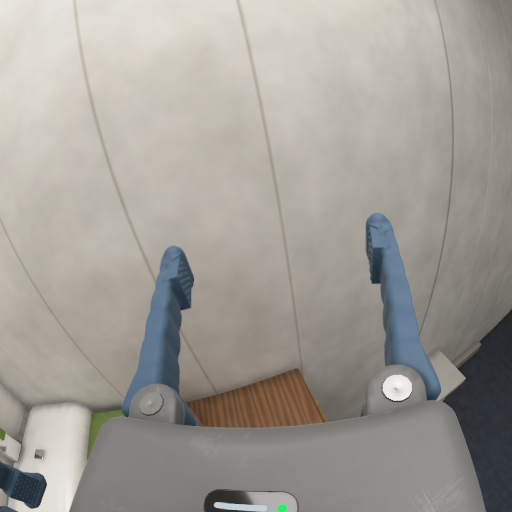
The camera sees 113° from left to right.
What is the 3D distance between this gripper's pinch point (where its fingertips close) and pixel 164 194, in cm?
27.2

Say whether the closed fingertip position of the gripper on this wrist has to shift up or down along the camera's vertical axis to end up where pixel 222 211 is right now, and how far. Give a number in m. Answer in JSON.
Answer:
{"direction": "up", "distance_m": 0.068}

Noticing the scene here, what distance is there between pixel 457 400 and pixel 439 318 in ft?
2.609

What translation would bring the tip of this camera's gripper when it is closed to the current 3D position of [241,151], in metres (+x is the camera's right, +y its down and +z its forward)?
(-0.036, -0.159, 0.206)

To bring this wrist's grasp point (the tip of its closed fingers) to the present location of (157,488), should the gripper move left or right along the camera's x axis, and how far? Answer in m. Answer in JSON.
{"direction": "left", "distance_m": 0.035}

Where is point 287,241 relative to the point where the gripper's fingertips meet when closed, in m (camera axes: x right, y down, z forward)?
(0.046, -0.022, 0.303)

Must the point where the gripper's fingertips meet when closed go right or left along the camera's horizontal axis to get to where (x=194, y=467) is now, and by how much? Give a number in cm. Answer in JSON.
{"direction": "left", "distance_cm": 2.7}

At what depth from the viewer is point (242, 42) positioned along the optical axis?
29.9cm

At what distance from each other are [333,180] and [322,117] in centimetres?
11.8

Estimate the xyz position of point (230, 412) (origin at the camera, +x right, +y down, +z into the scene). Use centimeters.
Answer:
(-6.7, 40.8, 58.8)

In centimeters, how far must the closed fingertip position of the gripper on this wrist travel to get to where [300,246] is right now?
32.5

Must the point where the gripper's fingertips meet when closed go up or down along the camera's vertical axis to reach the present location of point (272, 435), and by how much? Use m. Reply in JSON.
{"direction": "down", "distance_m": 0.046}

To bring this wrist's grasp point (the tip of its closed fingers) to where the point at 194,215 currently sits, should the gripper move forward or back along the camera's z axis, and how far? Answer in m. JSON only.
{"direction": "forward", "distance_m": 0.233}

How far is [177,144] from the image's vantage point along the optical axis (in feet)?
1.151

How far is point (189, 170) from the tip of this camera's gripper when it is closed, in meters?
0.262

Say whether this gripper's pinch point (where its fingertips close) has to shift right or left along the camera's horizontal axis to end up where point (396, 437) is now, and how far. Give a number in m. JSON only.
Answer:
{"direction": "right", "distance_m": 0.017}

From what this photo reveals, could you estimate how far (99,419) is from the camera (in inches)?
20.76

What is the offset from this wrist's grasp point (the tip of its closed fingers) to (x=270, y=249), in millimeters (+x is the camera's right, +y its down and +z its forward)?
(14, -7, 301)

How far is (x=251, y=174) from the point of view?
1.325 feet

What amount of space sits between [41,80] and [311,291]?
65.3 centimetres
